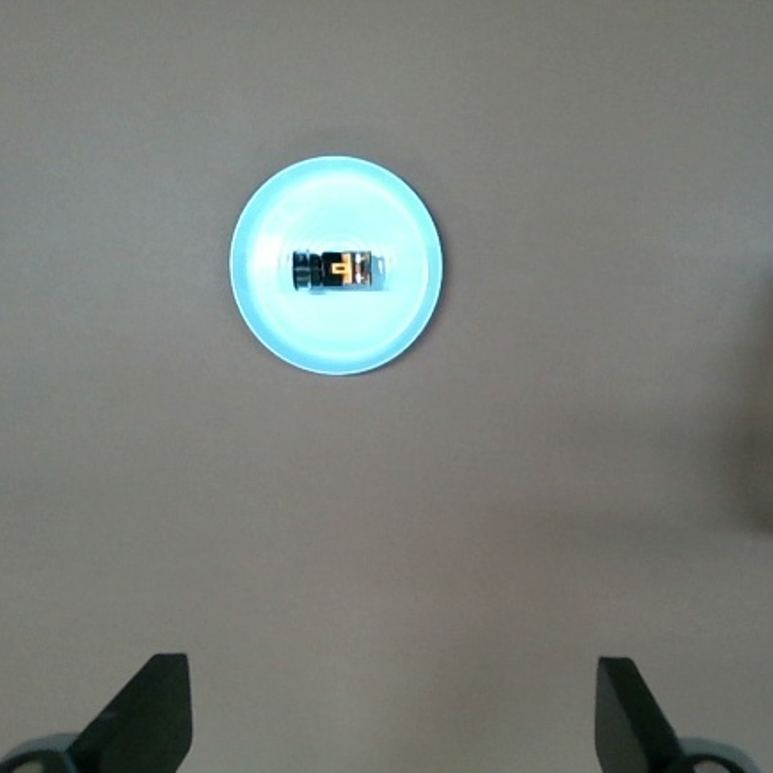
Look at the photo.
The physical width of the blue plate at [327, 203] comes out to 7.2in.
